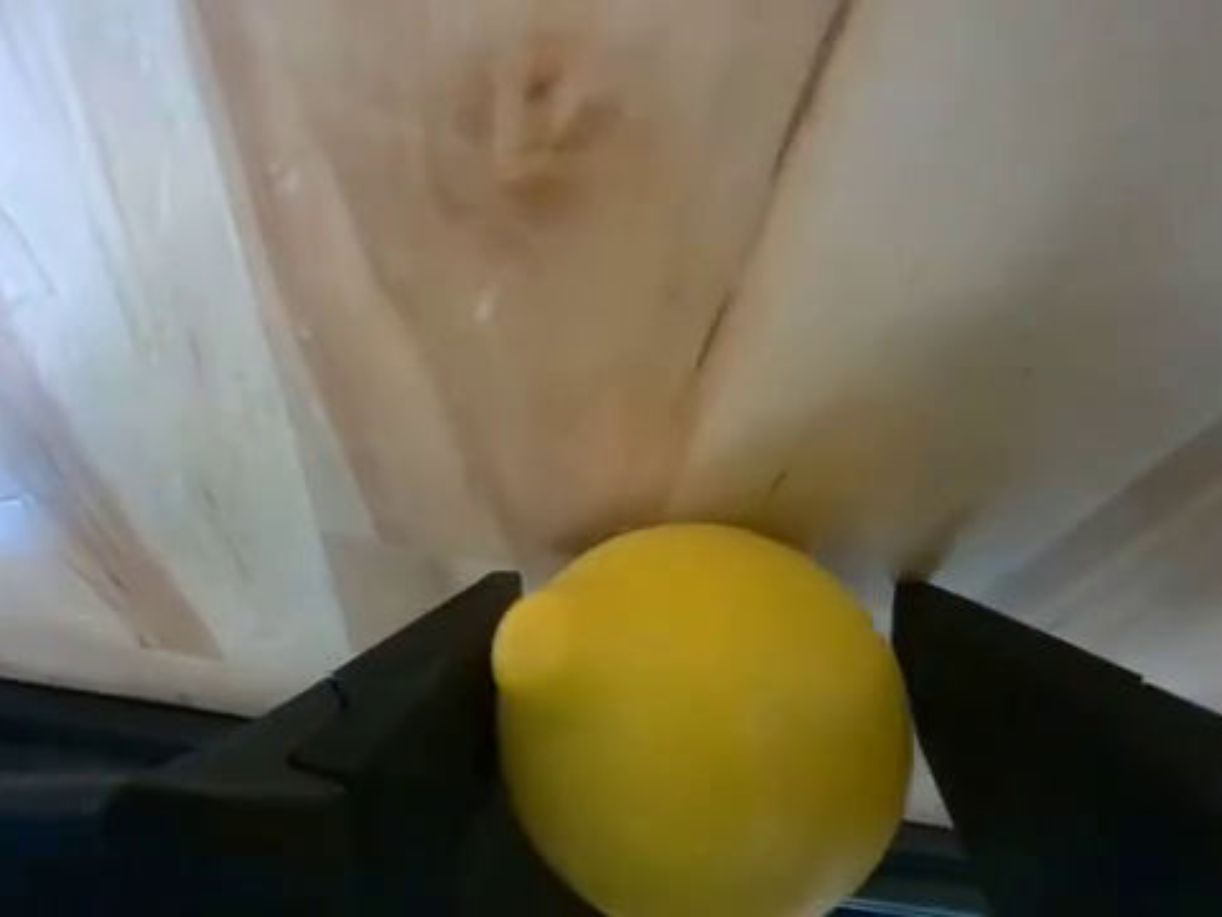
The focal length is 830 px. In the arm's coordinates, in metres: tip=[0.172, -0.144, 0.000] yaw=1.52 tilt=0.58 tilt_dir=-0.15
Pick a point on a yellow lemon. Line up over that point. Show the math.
Yellow lemon: at (701, 719)
Going straight down, the gripper lands at: (712, 600)
Error right in the image ≈ -0.003 m
Error up in the image ≈ 0.024 m (measured in the arm's xy plane; from this camera angle, the point appears below the landing spot)
Image right, in the arm's axes = (cos(yaw), sin(yaw)) = (cos(1.52), sin(1.52)) = (0.051, 0.999)
Image up, in the arm's axes = (-sin(yaw), cos(yaw)) = (-0.999, 0.051)
Move = error right × image right + error up × image up = -0.003 × (0.051, 0.999) + 0.024 × (-0.999, 0.051) = (-0.024, -0.002) m
Target = tip + move = (0.172, -0.144) + (-0.024, -0.002) = (0.148, -0.146) m
Length of the move = √((-0.024)² + (-0.002)²) = 0.024 m
Already lined up (within 0.02 m)? 0.024 ≥ 0.02, so no
